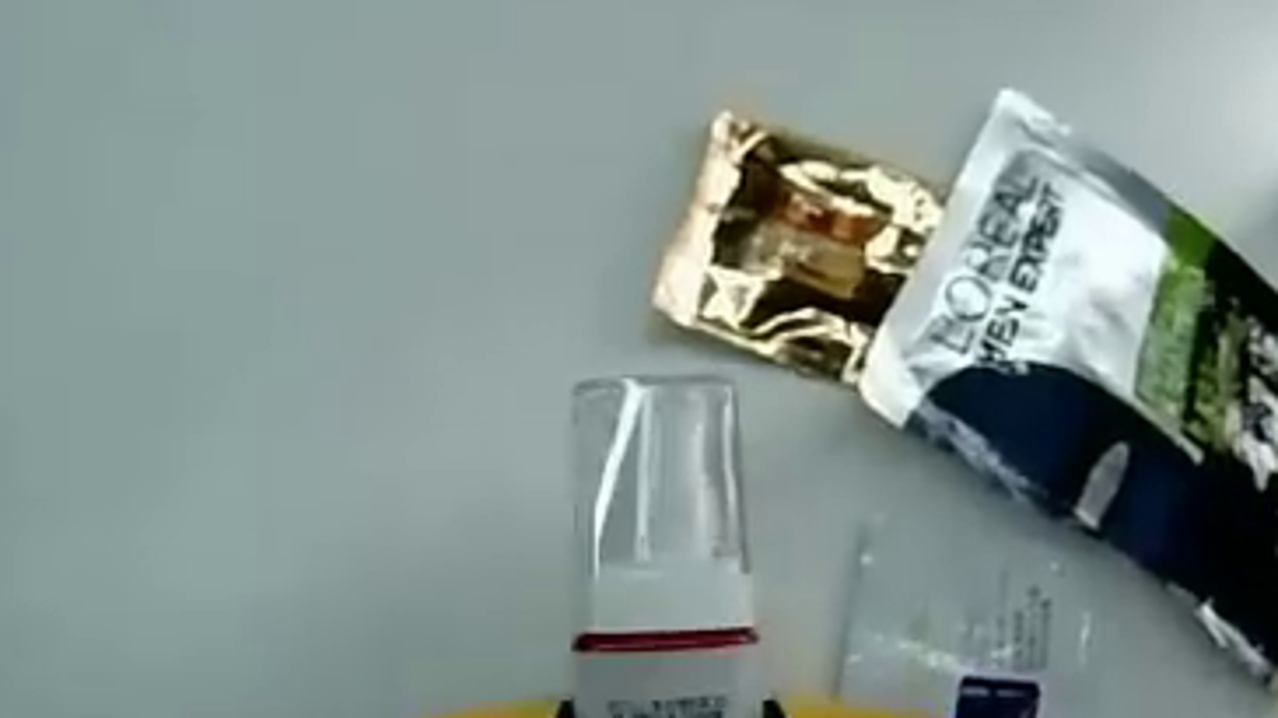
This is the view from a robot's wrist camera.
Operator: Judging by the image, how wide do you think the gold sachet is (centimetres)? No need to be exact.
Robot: Roughly 5 centimetres
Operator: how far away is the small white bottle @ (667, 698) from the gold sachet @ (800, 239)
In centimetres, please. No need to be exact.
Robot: Roughly 11 centimetres
